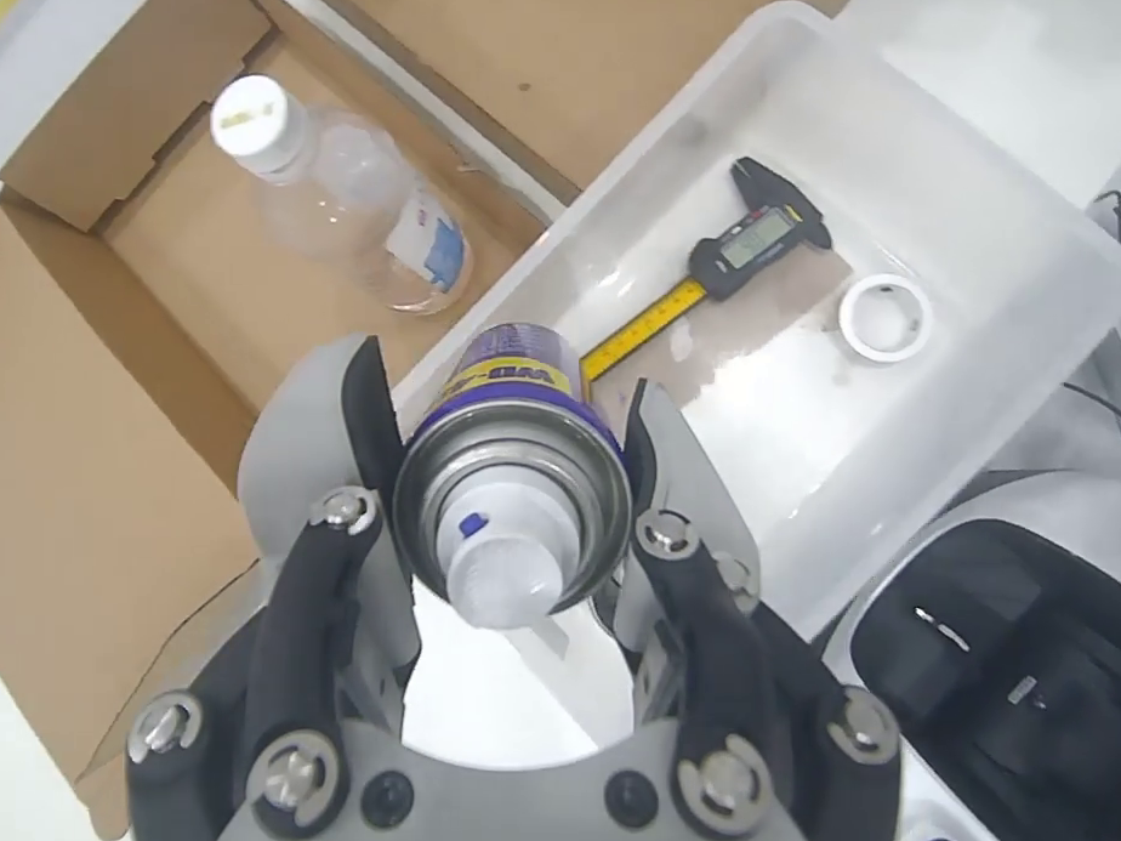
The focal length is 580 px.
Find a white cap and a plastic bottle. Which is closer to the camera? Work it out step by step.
White cap: pixel (506, 538), depth ~ 9.2 cm
Plastic bottle: pixel (340, 195), depth ~ 23.9 cm
Depths: 9.2 < 23.9
Closer: white cap
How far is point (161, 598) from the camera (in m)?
0.332
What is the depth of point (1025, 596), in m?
0.690
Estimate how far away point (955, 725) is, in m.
0.669
